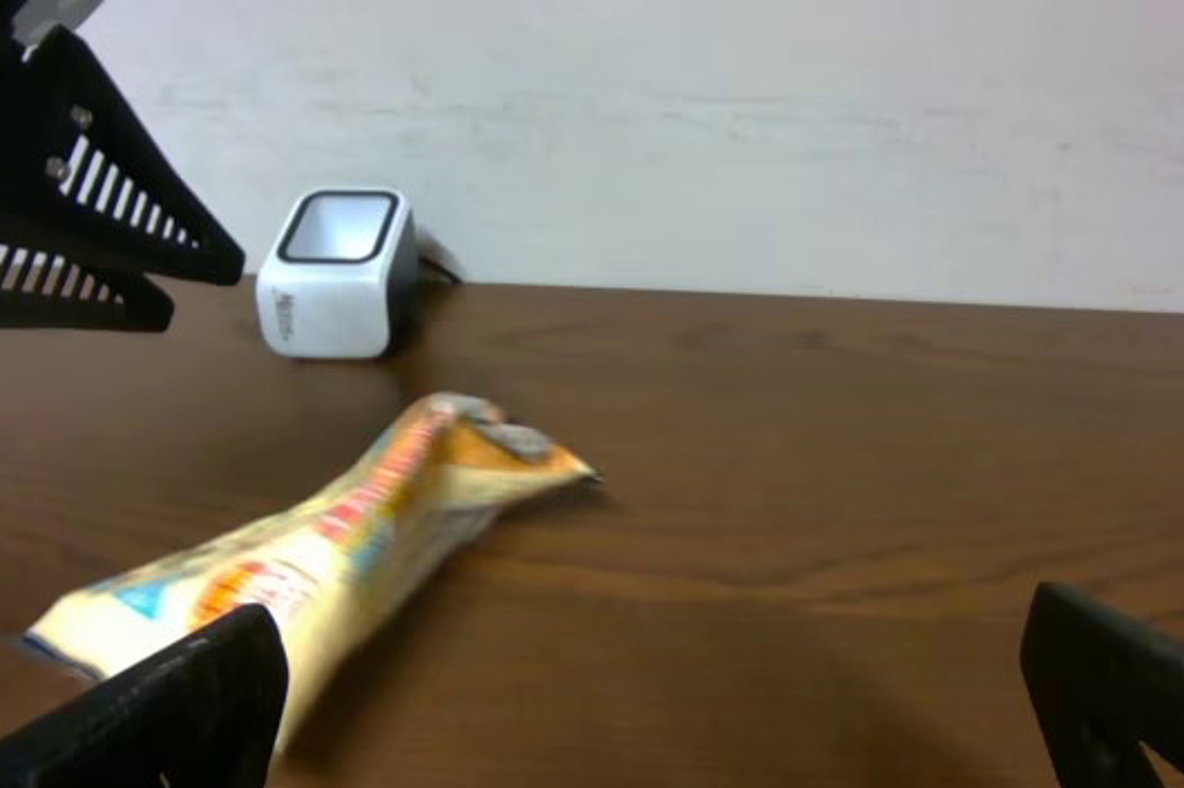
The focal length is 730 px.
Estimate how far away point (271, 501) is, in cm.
37.1
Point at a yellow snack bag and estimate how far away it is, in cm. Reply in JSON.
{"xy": [329, 559], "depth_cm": 24.6}
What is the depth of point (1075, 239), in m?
0.57
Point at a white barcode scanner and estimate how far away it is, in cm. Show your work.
Location: (340, 266)
Edge pixels: (260, 273), (416, 273)
Apparent size = 416 − 260 = 156 px
True size ≈ 10.5 cm
Depth = focal length × true size / apparent size = 730 × 10.5 / 156 = 49.1 cm
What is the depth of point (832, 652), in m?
0.30
